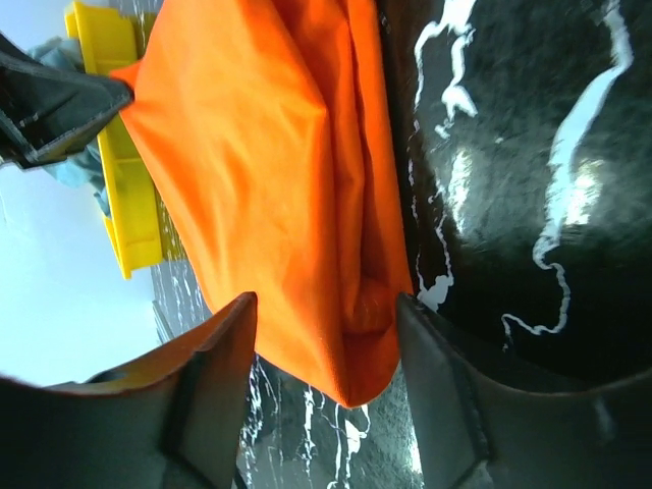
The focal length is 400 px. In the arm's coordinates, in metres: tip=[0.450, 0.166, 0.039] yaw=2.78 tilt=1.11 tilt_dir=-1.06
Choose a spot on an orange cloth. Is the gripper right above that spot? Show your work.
Orange cloth: pixel (257, 121)
Spot straight below the gripper: (325, 300)
Offset right in the image ≈ -0.046 m
Offset up in the image ≈ 0.066 m
Image right, in the arm's axes = (cos(yaw), sin(yaw)) = (cos(2.78), sin(2.78)) = (-0.935, 0.354)
Image up, in the arm's axes = (-sin(yaw), cos(yaw)) = (-0.354, -0.935)
Move = offset right × image right + offset up × image up = -0.046 × (-0.935, 0.354) + 0.066 × (-0.354, -0.935) = (0.020, -0.078) m
Target = tip + move = (0.450, 0.166) + (0.020, -0.078) = (0.470, 0.088) m
Length of the move = √(0.020² + (-0.078)²) = 0.081 m
Lined up (within 0.02 m)? 0.081 ≥ 0.02, so no
